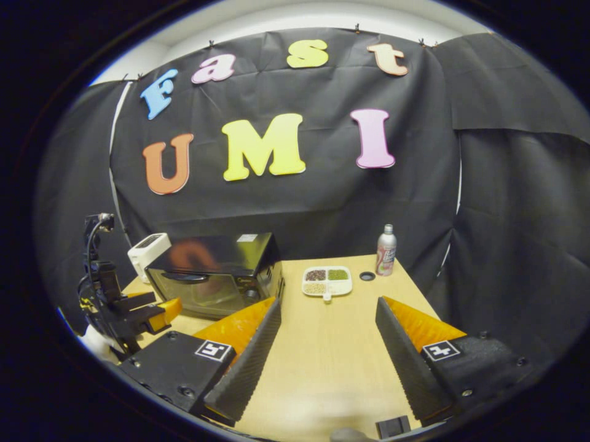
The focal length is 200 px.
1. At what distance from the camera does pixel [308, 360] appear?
Its depth is about 326 millimetres.
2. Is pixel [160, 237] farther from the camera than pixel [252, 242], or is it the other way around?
Looks like pixel [160, 237].
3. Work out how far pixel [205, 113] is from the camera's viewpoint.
The camera is 682 millimetres from pixel [205, 113].
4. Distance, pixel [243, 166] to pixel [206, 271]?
About 539 millimetres, straight-line.
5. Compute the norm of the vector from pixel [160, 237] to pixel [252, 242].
Roughly 495 millimetres in a straight line.
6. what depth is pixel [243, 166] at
Maybe 779 millimetres.
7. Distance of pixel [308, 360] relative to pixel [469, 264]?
They're about 843 millimetres apart.
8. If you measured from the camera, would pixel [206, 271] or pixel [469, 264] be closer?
Pretty sure it's pixel [206, 271].
